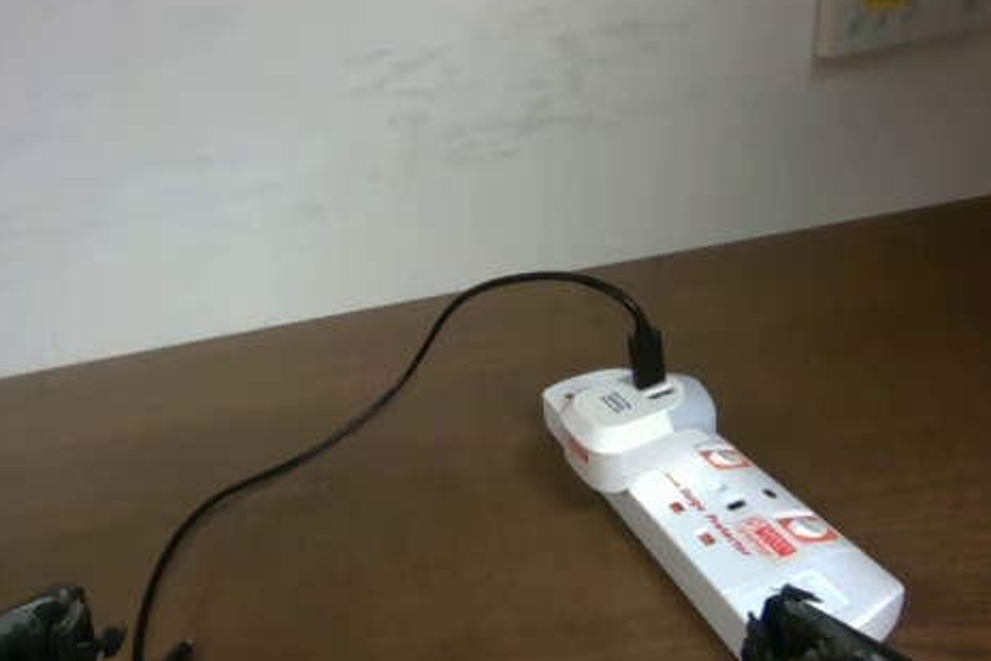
am i left of the white adapter seen at (x=740, y=542)
True or false? -> true
Is the gripper going to be short of the white adapter seen at (x=740, y=542) even after moving 20 cm in the direction it points? True or false? -> false
